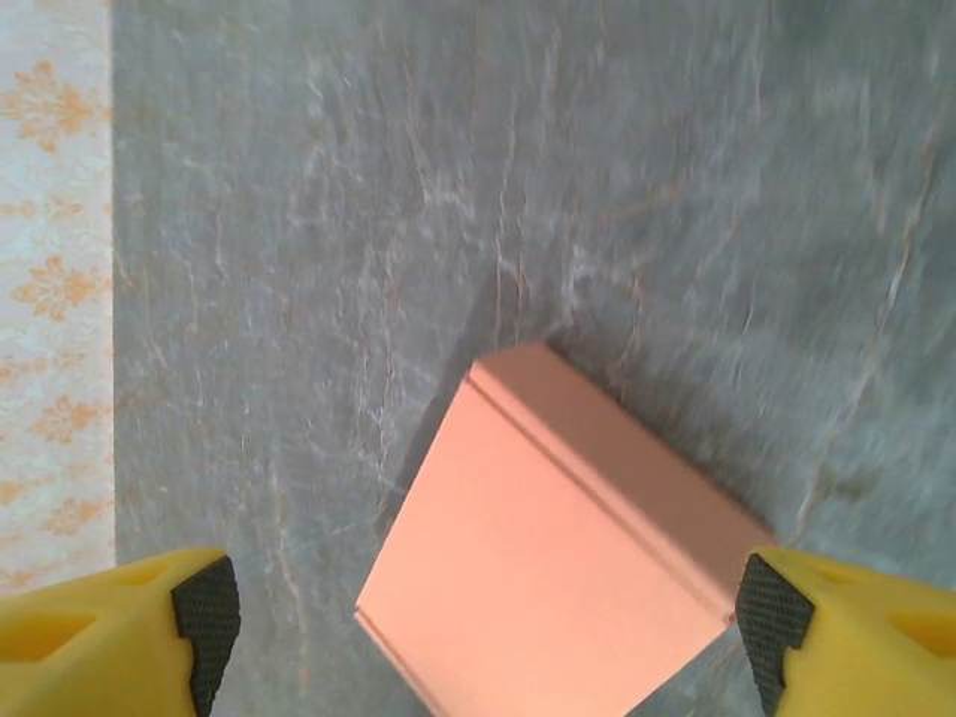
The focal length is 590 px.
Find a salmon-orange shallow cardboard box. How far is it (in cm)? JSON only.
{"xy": [559, 566], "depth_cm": 18.0}
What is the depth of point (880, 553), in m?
0.160
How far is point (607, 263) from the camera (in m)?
0.193
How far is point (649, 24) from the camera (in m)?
0.166
